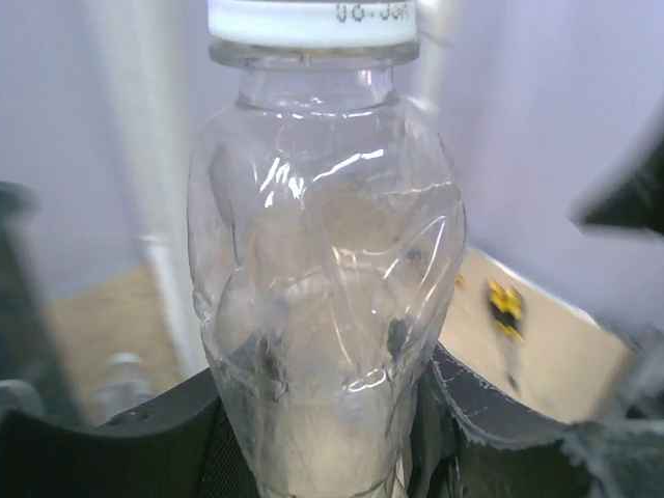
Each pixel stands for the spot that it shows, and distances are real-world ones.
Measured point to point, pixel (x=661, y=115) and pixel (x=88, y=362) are 35 inches apart.
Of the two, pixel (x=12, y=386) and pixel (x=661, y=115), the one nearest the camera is pixel (x=12, y=386).
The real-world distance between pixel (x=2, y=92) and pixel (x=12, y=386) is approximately 16 inches.
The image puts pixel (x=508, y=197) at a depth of 34 inches.
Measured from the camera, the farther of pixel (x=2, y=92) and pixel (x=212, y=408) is pixel (x=2, y=92).
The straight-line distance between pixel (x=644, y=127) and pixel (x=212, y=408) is 30 inches.
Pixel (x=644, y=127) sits 25 inches from the camera.
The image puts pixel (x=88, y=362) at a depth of 25 inches.
